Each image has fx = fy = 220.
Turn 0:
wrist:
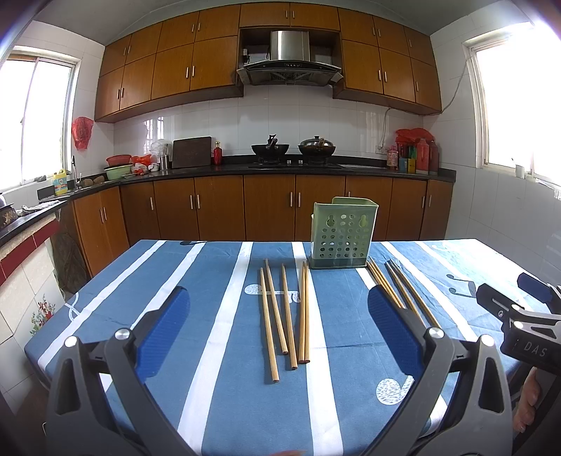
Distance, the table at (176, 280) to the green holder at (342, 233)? Approximately 35.3 cm.
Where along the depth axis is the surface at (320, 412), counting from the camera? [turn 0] It's 15.9 cm away.
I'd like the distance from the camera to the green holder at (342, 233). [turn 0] Around 42.5 cm.
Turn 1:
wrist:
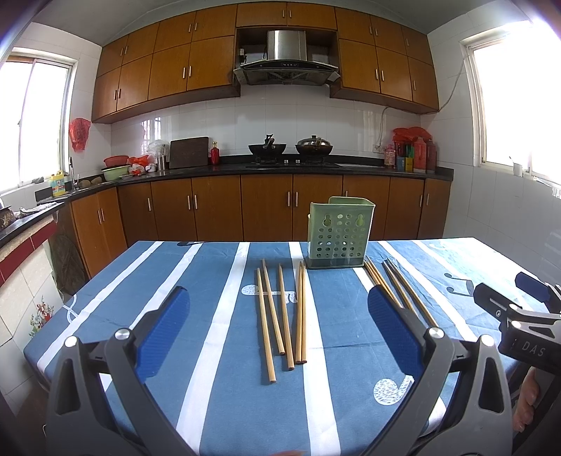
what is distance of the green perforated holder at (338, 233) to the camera 42.6 cm.
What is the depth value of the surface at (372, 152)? 201.1 cm from the camera.
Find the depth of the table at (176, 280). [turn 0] 39.6 cm or so.
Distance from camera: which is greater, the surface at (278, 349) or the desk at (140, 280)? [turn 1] That's the desk at (140, 280).
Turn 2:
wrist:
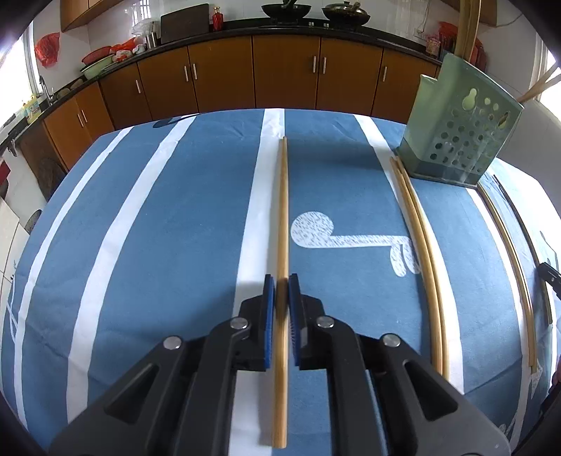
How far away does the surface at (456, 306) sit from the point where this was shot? It's 11.5 cm away.
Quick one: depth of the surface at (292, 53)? I'd say 90.7 cm.
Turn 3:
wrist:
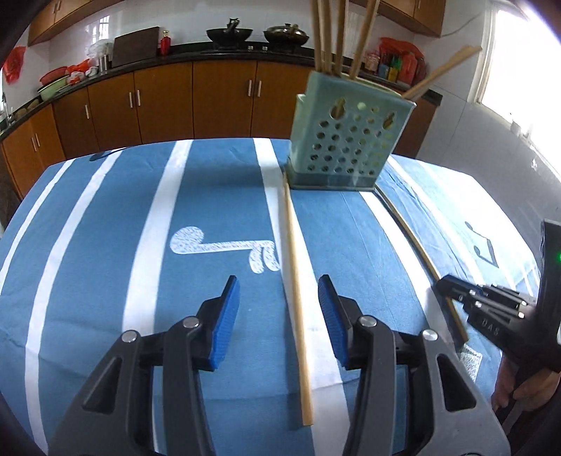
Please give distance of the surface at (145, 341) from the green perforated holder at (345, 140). It's about 25.0 cm.
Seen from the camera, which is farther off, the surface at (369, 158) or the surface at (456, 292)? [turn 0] The more distant is the surface at (369, 158).
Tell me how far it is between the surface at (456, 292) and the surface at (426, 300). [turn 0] Straight line: 9.4 cm.
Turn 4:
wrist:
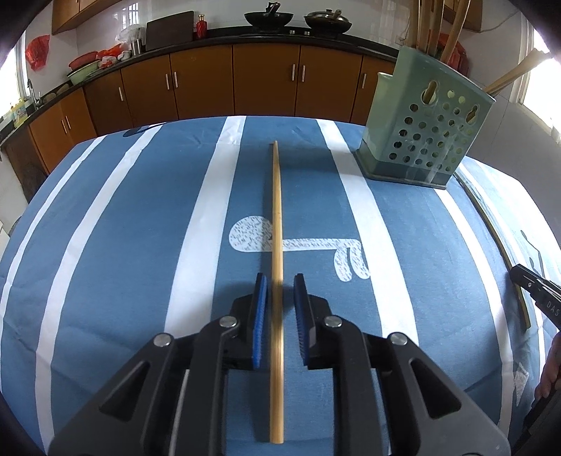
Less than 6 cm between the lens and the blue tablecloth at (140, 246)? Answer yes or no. No
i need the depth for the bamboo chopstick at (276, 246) Looks like 13.9 cm.
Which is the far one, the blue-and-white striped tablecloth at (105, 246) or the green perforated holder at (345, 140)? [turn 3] The green perforated holder sits farther back.
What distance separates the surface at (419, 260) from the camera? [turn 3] Estimated at 21.1 cm.
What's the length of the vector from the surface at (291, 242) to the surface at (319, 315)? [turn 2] Estimated: 7.2 cm.
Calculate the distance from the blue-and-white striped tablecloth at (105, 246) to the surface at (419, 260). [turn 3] About 34.2 cm, straight-line.
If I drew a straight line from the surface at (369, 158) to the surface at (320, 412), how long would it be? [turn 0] About 226.7 cm, straight-line.
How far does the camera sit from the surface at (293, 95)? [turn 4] That's 113.0 cm.
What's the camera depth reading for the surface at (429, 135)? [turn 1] Somewhere near 171.5 cm.
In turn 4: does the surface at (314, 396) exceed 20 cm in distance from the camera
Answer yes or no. No
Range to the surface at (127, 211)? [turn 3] I'd estimate 19.9 cm.
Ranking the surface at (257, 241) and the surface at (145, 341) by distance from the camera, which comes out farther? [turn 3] Looks like the surface at (257, 241).
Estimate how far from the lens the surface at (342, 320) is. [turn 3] Looks like 7.9 cm.
